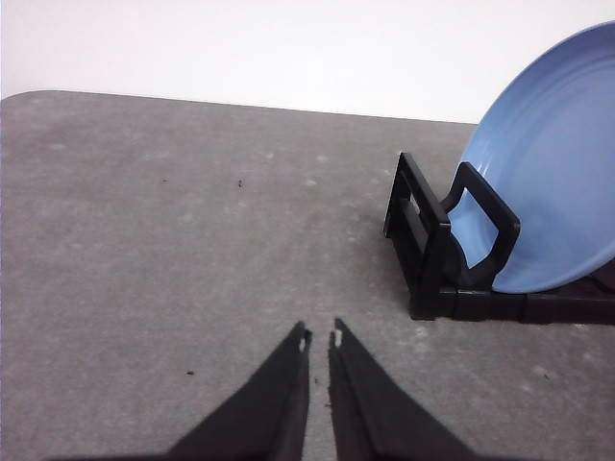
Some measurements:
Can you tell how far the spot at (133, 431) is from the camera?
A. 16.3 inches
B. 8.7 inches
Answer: B. 8.7 inches
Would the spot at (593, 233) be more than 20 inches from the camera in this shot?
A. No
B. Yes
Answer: A. No
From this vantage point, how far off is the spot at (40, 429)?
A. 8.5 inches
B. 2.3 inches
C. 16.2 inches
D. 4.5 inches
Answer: A. 8.5 inches
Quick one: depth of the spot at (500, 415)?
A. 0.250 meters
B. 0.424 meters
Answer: A. 0.250 meters
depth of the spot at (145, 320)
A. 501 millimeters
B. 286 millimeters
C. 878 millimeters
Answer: B. 286 millimeters
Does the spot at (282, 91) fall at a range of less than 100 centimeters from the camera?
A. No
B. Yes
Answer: B. Yes
